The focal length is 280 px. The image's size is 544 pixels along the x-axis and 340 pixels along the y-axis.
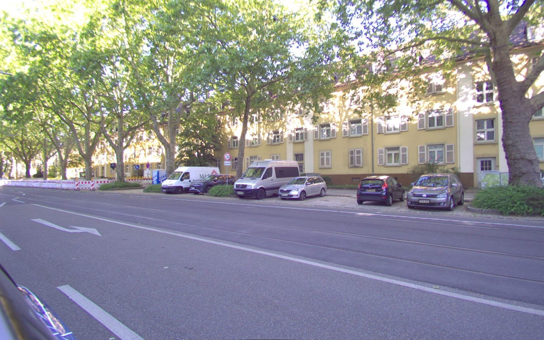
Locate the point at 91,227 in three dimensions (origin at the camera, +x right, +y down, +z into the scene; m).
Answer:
(-5.14, 1.65, 8.24)

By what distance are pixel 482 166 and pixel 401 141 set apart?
6243mm

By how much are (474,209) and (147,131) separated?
4240 centimetres

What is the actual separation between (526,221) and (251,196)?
13029 millimetres

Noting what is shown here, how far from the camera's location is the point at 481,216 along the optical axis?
10.7 m

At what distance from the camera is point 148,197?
21861 millimetres

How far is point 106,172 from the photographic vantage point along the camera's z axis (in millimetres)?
63237

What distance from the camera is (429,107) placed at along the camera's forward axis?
24.1 m

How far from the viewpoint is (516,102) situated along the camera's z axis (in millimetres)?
11710

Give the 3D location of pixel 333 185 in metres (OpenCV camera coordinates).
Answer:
(6.63, 1.62, 28.60)

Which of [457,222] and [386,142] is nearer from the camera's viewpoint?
[457,222]

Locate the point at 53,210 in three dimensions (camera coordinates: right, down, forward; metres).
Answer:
(-9.67, 1.84, 12.78)

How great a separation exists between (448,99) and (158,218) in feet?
79.5

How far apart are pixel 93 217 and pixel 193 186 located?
12515 mm

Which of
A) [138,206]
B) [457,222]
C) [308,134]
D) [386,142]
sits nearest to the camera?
[457,222]

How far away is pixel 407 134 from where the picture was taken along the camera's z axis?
25168 millimetres

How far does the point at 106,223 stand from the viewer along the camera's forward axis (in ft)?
29.6

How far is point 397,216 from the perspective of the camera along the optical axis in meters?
9.79

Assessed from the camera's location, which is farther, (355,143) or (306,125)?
(306,125)

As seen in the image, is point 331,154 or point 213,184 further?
point 331,154

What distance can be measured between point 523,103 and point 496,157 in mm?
11877

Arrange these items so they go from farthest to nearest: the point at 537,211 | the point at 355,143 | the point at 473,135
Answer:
the point at 355,143 → the point at 473,135 → the point at 537,211

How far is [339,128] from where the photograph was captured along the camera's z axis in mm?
29322
